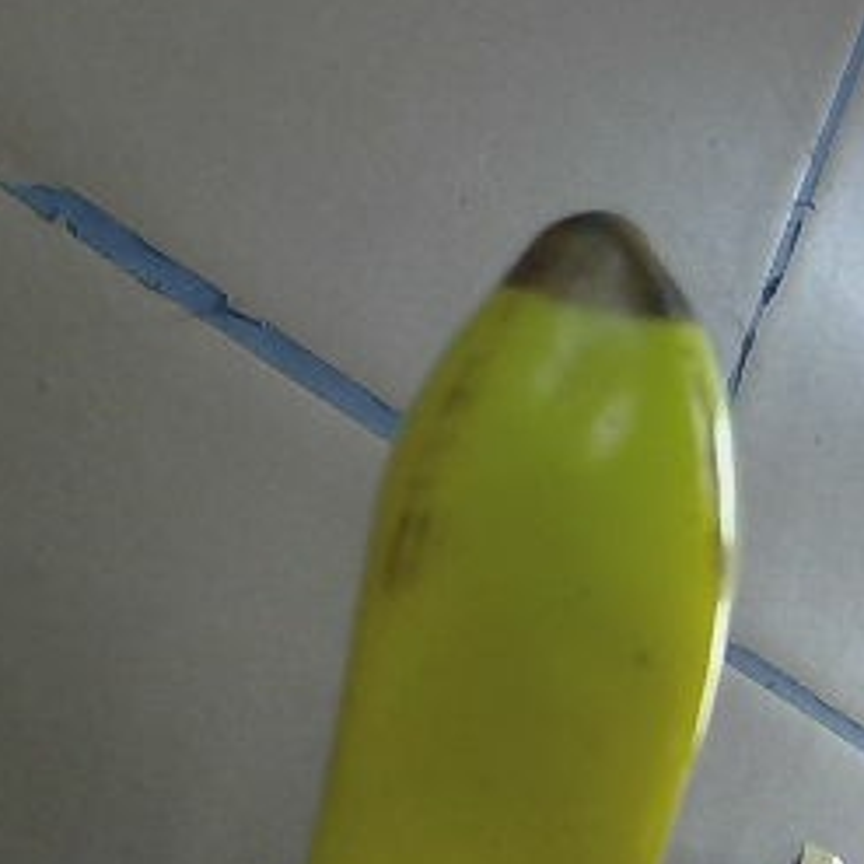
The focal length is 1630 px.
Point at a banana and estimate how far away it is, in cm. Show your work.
Position in the image: (554, 522)
Opposite edges: (350, 659), (692, 763)
Size in pixels = sqrt((692 - 350)^2 + (763 - 659)^2) = 357 px
Physical size ≈ 3.2 cm
Distance = focal length * physical size / size in pixels = 1630 * 3.2 / 357 = 14.6 cm
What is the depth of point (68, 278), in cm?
41.1
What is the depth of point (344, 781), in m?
0.15
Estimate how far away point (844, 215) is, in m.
0.69
